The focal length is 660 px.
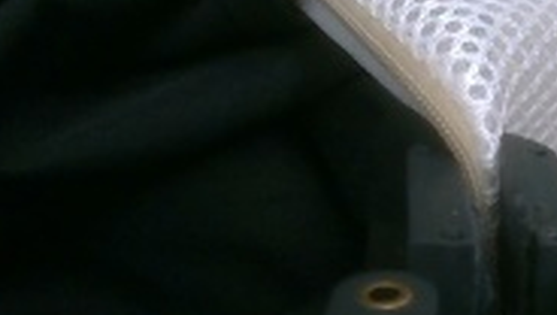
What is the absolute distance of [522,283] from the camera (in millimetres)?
77

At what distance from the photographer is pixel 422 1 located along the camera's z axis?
0.111m

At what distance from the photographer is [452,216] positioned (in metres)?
0.083

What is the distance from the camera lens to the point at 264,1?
6.13 inches

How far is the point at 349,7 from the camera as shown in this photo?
4.96 inches

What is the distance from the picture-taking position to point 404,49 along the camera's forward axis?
11.0 centimetres

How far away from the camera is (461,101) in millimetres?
100

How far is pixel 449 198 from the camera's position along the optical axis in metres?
0.088
